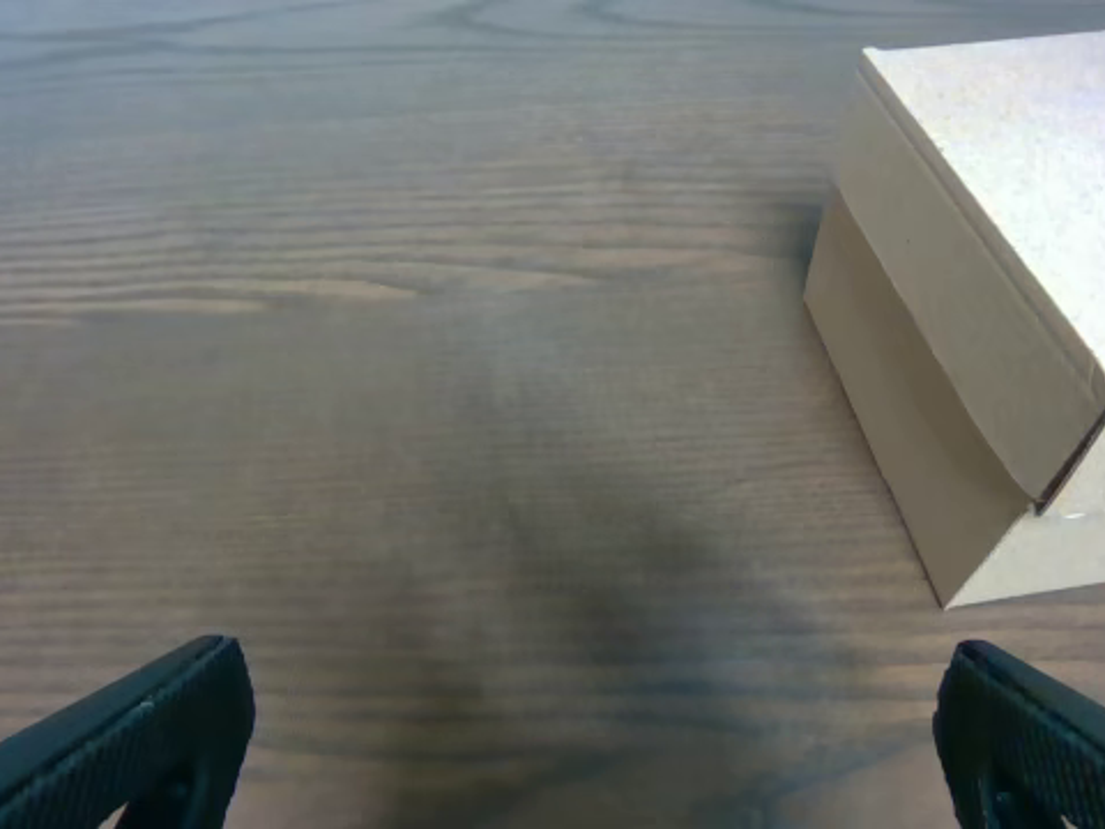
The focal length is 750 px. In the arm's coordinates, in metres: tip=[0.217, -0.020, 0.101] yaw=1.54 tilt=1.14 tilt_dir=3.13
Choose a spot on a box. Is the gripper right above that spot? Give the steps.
Box: at (1067, 272)
Where the gripper would land: below the image
Error right in the image ≈ 0.099 m
Error up in the image ≈ 0.087 m
Image right, in the arm's axes = (cos(yaw), sin(yaw)) = (cos(1.54), sin(1.54)) = (0.031, 1.000)
Image up, in the arm's axes = (-sin(yaw), cos(yaw)) = (-1.000, 0.031)
Move = error right × image right + error up × image up = 0.099 × (0.031, 1.000) + 0.087 × (-1.000, 0.031) = (-0.084, 0.102) m
Target = tip + move = (0.217, -0.020) + (-0.084, 0.102) = (0.133, 0.082) m
Length of the move = √((-0.084)² + 0.102²) = 0.132 m
Lined up (within 0.02 m)? 0.132 ≥ 0.02, so no
